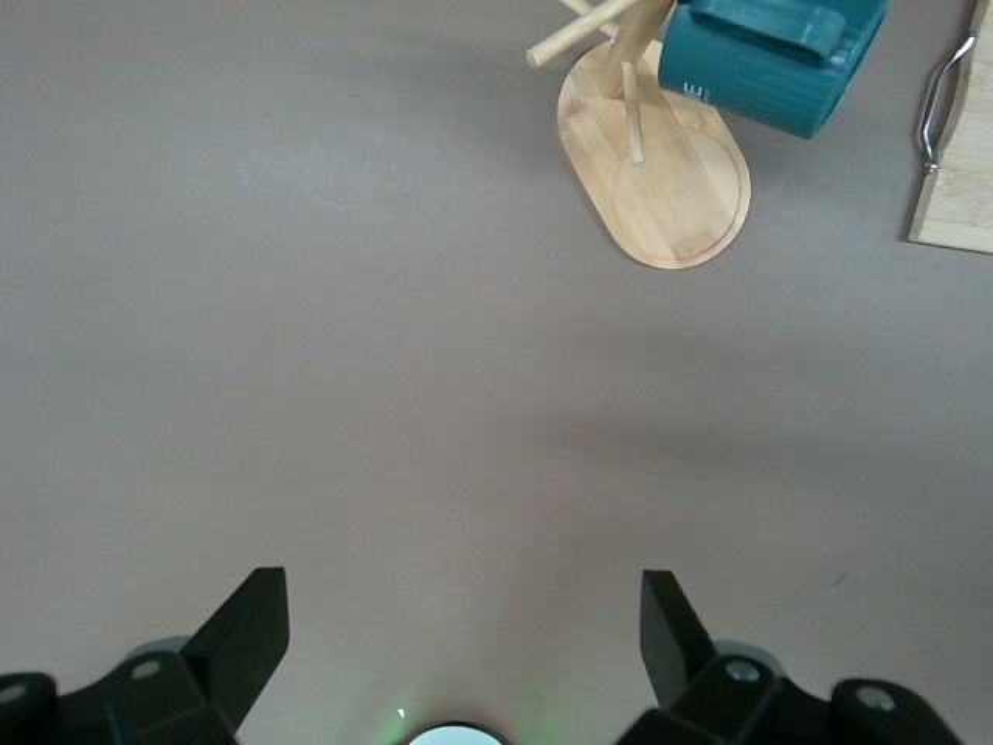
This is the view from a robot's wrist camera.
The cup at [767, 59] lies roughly 13 inches from the fingertips.
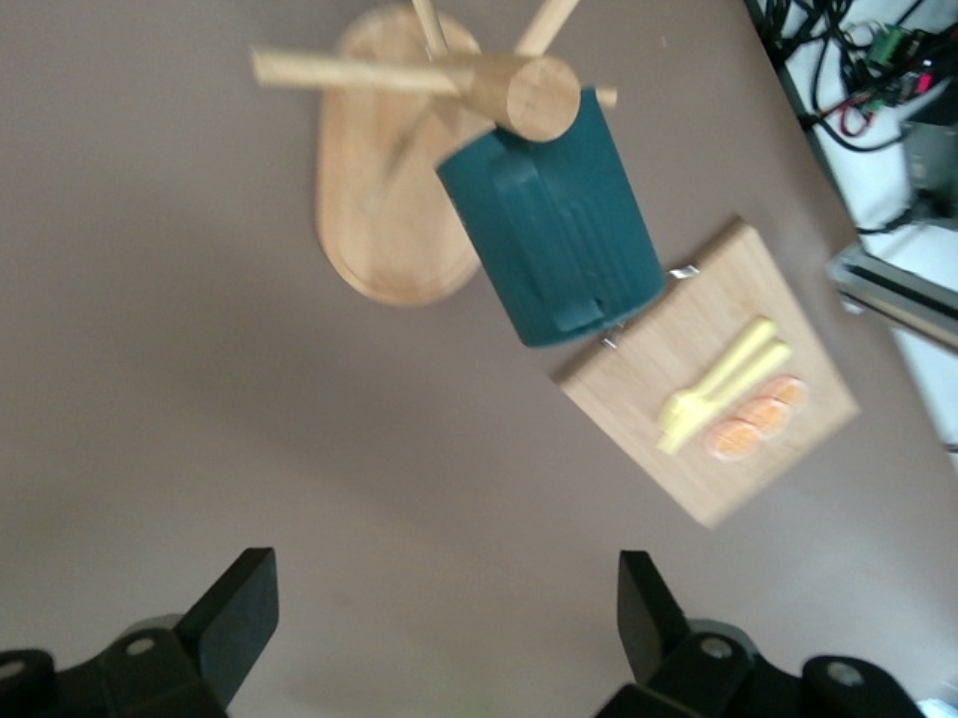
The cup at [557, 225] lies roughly 5 inches from the fingertips.
